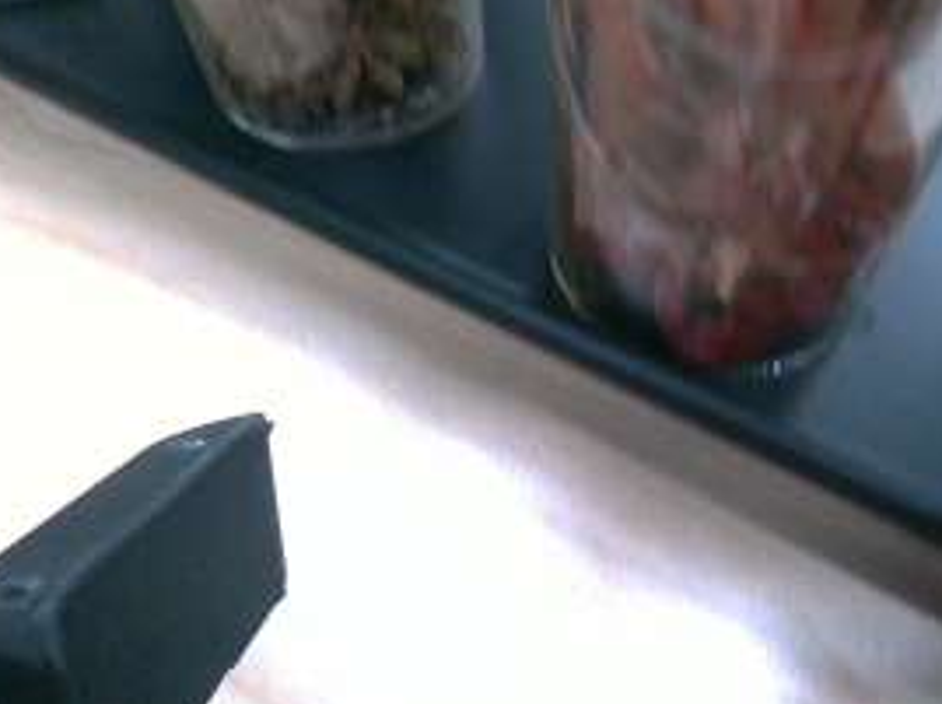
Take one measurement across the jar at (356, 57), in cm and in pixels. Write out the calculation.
Physical size: about 6.1 cm
Edges: (197, 57), (481, 57)
Apparent size = 481 - 197 = 284 px
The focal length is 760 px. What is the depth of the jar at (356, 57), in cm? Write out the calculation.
Depth = focal length * physical size / apparent size = 760 * 6.1 / 284 = 16.3 cm
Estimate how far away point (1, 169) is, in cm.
17.5
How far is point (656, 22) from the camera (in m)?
0.09
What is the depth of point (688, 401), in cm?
13.2
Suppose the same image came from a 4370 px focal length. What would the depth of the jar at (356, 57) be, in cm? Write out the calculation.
Depth = focal length * physical size / apparent size = 4370 * 6.1 / 284 = 93.9 cm
